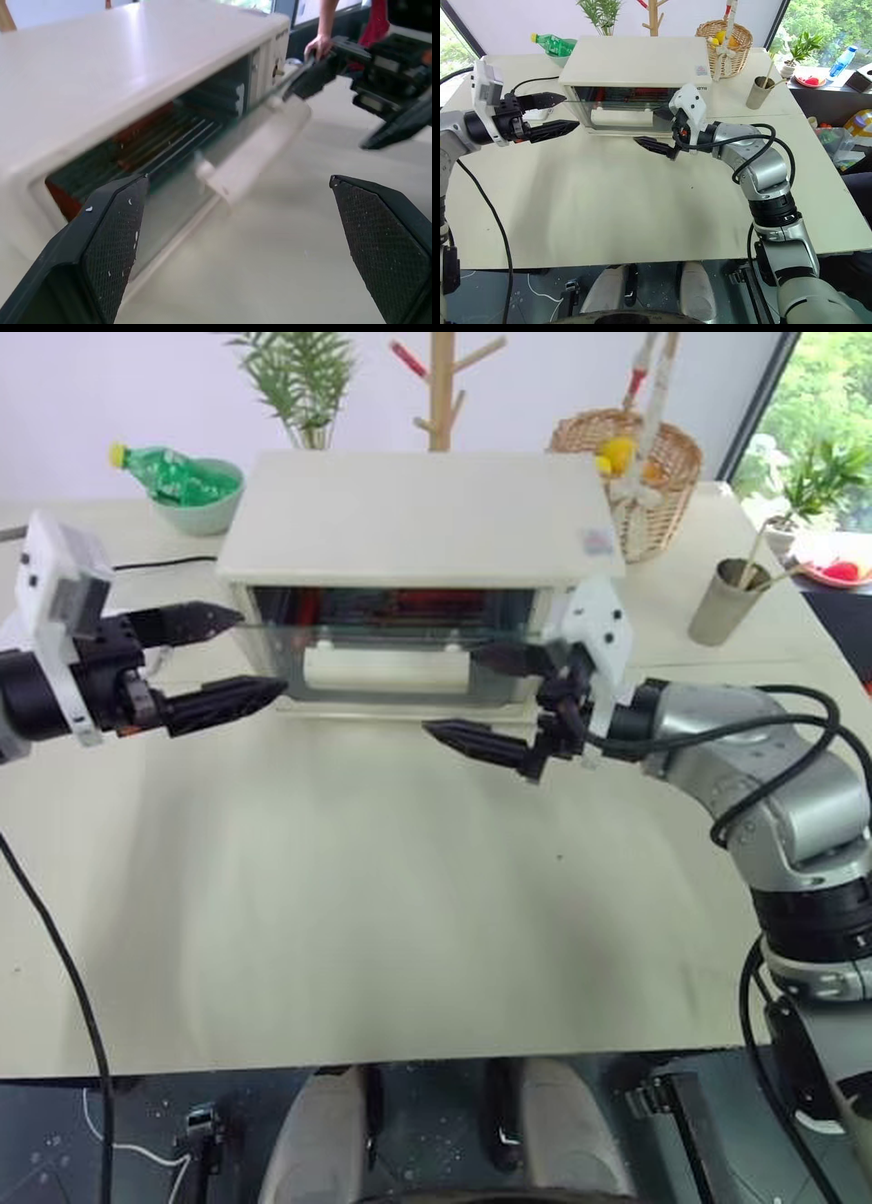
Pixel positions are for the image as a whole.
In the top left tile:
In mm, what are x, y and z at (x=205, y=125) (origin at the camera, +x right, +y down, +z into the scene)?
(-14, -50, 371)

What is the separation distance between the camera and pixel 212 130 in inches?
14.28

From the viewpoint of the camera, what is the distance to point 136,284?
253mm

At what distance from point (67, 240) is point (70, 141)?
0.304ft

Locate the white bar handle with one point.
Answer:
[253,152]

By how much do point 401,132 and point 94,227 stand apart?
0.189 m

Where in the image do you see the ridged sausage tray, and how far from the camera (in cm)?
[171,131], 35.7 cm

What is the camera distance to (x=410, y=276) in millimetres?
62

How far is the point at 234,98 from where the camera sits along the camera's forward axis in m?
0.343

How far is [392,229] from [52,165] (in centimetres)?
14.0

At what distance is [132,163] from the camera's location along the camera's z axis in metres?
0.312

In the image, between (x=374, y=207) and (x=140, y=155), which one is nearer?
(x=374, y=207)

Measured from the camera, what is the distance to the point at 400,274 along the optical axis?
6.4 cm

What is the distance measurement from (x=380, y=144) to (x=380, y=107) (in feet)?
0.209

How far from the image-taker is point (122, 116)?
157mm

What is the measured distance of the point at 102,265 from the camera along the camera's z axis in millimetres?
65

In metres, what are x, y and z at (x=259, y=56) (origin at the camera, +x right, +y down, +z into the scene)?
(0.048, -0.116, 0.295)

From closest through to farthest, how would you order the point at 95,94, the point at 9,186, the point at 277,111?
the point at 9,186
the point at 95,94
the point at 277,111

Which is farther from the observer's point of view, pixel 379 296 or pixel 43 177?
pixel 43 177
